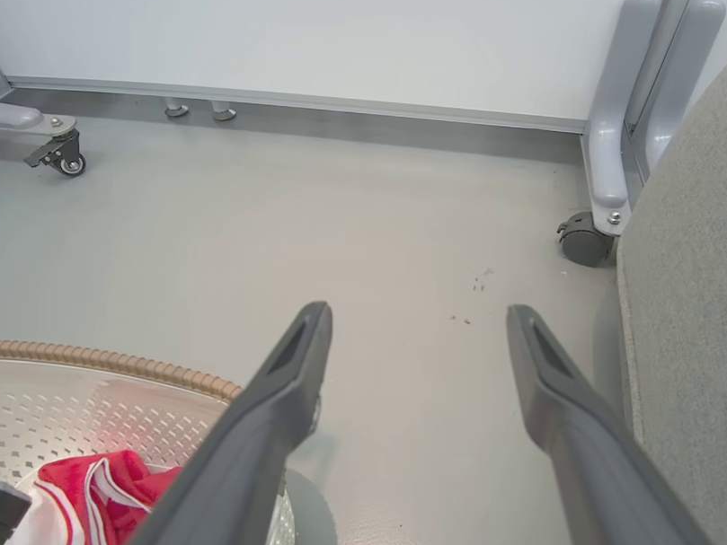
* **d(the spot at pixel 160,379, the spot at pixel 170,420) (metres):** 0.047
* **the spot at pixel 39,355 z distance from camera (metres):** 0.293
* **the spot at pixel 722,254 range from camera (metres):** 0.198
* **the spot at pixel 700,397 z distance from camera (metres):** 0.191
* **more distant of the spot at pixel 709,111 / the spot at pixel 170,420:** spot at pixel 170,420
